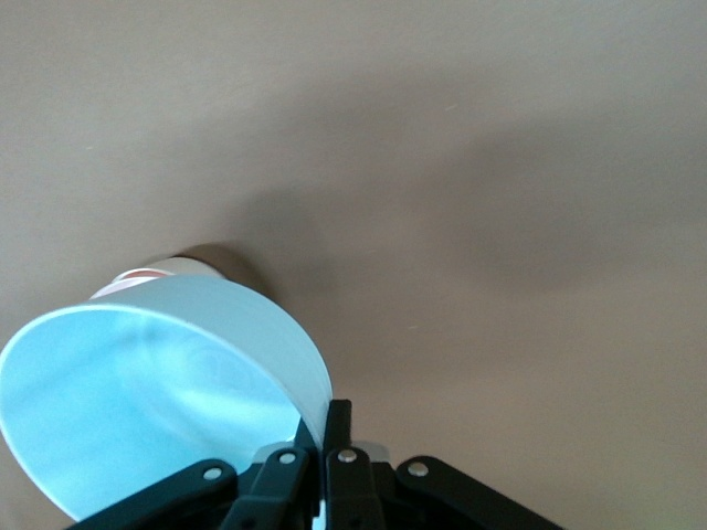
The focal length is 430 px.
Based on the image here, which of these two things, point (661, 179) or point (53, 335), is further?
point (661, 179)

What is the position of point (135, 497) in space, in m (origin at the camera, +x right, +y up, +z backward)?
(-0.053, -0.055, -0.101)

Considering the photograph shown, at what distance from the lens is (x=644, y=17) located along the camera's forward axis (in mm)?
235

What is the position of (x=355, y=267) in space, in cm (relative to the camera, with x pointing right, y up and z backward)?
(-0.1, -0.1, -35.6)

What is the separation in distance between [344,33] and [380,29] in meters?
0.02

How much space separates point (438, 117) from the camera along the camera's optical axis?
0.29m

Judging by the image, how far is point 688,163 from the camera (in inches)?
10.35

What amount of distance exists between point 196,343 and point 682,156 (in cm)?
29.9

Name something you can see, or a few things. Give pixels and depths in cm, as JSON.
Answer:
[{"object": "blue bowl", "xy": [156, 399], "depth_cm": 18.7}]

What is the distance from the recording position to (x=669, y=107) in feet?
0.83

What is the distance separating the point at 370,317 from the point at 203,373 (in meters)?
0.20

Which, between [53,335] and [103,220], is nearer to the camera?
[53,335]

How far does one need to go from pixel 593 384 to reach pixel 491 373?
0.08 m

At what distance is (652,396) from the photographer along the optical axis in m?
0.34

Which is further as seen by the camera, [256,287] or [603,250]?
[256,287]

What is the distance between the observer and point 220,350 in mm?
181

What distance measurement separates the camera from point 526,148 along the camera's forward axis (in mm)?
282

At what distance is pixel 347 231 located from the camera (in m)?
0.34
